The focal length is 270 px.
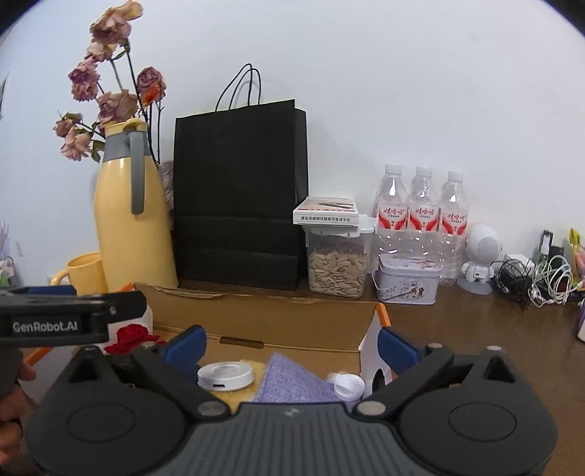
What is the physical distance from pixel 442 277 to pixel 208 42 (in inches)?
29.02

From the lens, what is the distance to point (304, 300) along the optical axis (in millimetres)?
300

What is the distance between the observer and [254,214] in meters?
0.464

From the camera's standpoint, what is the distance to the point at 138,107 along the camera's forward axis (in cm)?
40.1

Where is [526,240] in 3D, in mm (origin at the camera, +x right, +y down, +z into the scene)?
(539, -54, 455)

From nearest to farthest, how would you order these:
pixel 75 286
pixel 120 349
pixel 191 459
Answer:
pixel 191 459 → pixel 120 349 → pixel 75 286

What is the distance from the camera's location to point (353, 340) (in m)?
0.308

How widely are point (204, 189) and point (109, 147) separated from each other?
0.201 m

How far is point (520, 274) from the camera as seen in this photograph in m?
0.408

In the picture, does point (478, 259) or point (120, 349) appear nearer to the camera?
point (120, 349)

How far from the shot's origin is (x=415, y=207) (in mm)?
461

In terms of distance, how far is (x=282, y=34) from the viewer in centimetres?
42.8

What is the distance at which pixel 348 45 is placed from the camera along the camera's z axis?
1.358 ft

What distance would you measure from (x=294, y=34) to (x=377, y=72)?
196mm

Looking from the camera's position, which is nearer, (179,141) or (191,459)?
(191,459)

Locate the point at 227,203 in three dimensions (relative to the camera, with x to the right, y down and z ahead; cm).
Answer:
(-11.8, -10.8, 47.3)

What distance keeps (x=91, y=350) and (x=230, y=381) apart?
0.108 meters

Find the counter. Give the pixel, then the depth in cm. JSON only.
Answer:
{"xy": [475, 330], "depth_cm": 34.1}
